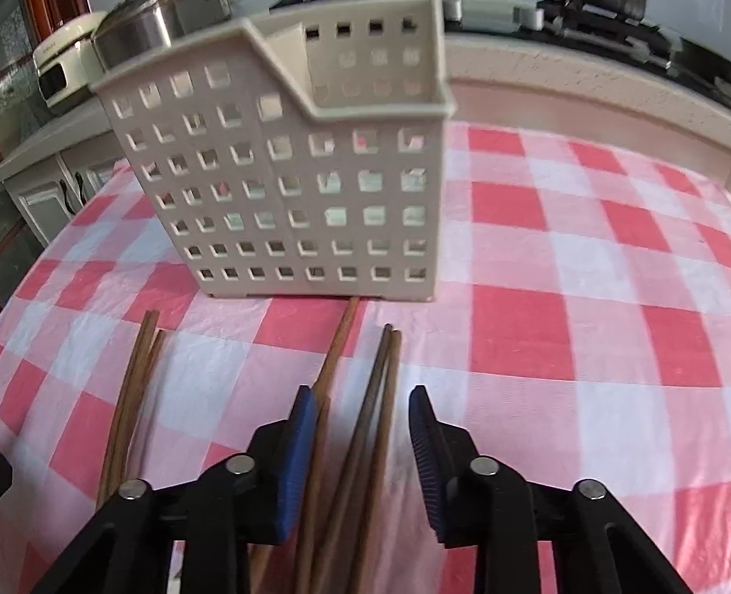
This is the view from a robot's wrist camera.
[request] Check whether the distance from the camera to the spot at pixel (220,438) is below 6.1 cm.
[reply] No
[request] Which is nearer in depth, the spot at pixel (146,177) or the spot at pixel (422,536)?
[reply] The spot at pixel (422,536)
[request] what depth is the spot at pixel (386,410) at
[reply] 15.3 cm
